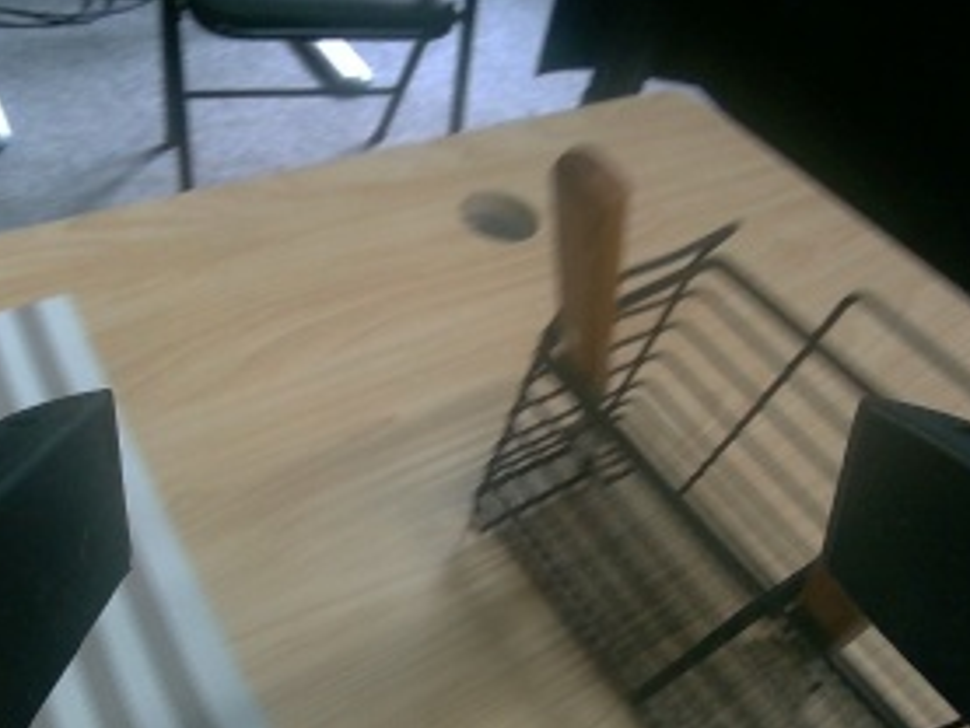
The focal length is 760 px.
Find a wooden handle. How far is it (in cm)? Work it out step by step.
Position in the image: (590, 180)
Edge pixels: (558, 271), (618, 271)
Span in pixels = 618 - 558 = 60 px
Real span: about 1.3 cm
Distance = focal length * real span / span in pixels = 760 * 1.3 / 60 = 16.5 cm
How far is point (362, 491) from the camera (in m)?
0.329
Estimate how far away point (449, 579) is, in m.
0.309
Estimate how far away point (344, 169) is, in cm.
47.4
